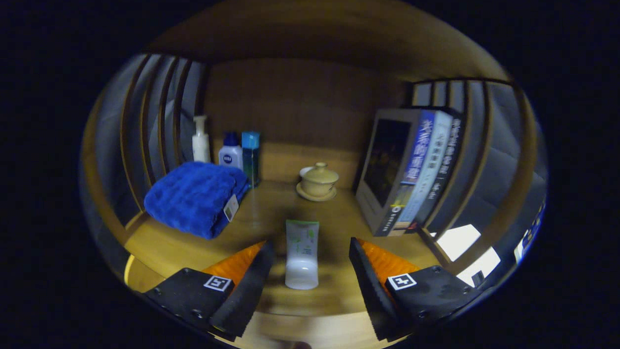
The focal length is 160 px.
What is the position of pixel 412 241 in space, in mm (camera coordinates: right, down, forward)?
(289, 213, 352)

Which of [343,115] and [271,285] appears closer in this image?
[271,285]

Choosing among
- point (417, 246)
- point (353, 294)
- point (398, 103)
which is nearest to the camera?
point (353, 294)

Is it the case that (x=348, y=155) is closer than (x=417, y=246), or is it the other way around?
(x=417, y=246)

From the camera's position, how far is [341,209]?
19.24 inches

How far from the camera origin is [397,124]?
320 millimetres

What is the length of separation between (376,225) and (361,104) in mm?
441

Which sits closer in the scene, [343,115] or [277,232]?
[277,232]

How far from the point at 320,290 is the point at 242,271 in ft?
0.73

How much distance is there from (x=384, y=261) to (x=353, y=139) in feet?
1.69

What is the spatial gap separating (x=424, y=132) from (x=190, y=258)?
0.56 metres

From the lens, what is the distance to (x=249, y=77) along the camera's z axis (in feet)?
1.44

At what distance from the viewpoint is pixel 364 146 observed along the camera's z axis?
56.1 cm

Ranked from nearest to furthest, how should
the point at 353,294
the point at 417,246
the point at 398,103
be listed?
the point at 353,294, the point at 417,246, the point at 398,103

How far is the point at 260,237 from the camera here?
13.45 inches

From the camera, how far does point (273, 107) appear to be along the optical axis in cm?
49.6

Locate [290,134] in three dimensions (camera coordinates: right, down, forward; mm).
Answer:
(-66, -158, 543)

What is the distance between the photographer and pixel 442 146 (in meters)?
0.25

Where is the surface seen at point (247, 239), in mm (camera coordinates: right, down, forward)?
(-146, 171, 330)

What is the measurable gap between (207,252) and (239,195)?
0.22 metres

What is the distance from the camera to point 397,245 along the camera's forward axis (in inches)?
13.54

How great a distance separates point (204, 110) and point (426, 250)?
90.3cm

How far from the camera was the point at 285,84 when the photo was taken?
0.46 m
